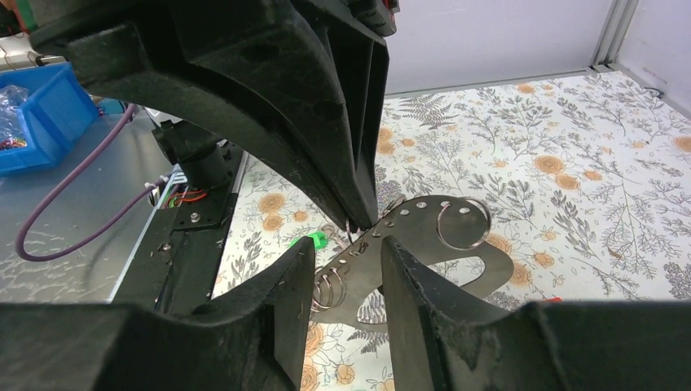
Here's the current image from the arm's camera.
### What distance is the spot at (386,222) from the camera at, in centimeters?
Looks like 15.4 centimeters.

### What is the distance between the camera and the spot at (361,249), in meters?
About 0.164 meters from the camera.

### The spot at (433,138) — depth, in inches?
Roughly 22.9 inches from the viewpoint.

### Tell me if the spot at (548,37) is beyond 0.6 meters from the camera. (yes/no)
yes

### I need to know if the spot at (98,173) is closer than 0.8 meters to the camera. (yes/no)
yes

